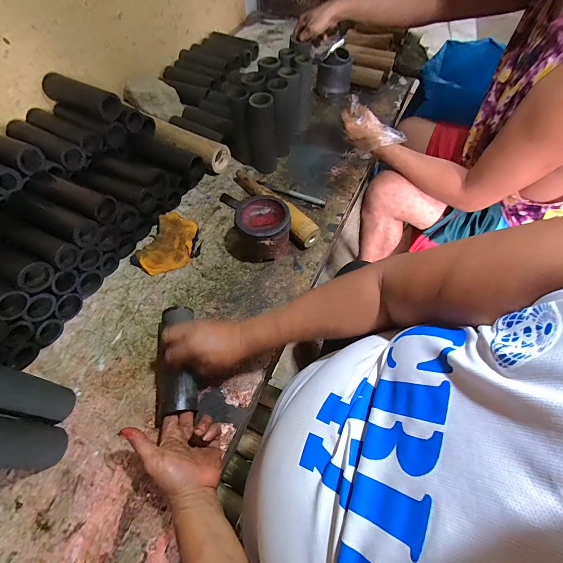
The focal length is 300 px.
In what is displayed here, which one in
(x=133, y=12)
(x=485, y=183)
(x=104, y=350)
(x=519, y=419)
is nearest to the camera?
(x=519, y=419)

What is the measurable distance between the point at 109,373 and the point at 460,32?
1.68 meters

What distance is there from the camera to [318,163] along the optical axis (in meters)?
0.83

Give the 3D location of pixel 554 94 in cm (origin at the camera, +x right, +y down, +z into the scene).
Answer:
(41.6, -28.6, 46.6)

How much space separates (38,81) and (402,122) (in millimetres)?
1029

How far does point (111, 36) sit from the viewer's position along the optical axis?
0.83m

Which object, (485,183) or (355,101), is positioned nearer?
(485,183)

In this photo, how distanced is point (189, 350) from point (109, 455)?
0.22m

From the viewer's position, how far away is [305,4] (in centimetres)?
124.6

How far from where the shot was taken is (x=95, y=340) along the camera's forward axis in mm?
573

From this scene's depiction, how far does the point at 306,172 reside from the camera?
0.80 meters

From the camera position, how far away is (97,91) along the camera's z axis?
27.30 inches

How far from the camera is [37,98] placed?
2.350ft

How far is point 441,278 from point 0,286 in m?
0.62

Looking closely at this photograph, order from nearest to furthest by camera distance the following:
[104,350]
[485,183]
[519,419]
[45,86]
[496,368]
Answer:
[519,419], [496,368], [104,350], [485,183], [45,86]

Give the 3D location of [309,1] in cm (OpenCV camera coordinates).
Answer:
(11.5, -112.5, 122.7)

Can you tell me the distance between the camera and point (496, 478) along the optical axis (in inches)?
7.46

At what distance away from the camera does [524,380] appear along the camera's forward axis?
19.9 centimetres

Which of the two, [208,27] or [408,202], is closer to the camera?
[408,202]

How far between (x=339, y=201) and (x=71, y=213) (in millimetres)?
565

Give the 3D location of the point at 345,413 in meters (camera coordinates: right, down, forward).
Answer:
(0.067, 0.137, 0.317)

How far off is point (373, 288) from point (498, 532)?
264 mm
